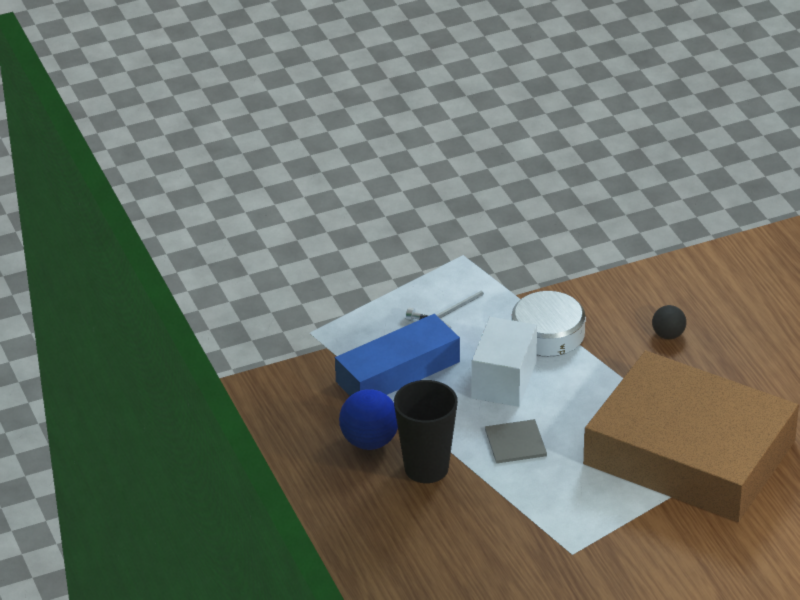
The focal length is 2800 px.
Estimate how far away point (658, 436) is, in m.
3.040
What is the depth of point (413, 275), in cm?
435.4
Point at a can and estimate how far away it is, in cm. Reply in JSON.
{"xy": [552, 321], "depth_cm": 322.4}
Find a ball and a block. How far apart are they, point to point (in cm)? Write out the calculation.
Ball: at (368, 419), depth: about 306.9 cm
Block: at (399, 357), depth: about 317.6 cm
Difference in the image plane: about 7.4 cm
Depth difference = 317.6 - 306.9 = 10.7 cm
Distance = sqrt(difference in the image plane^2 + depth difference^2) = sqrt(7.4^2 + 10.7^2) = 13.0 cm
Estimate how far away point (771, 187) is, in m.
4.514
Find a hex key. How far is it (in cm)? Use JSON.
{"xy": [459, 305], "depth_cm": 329.7}
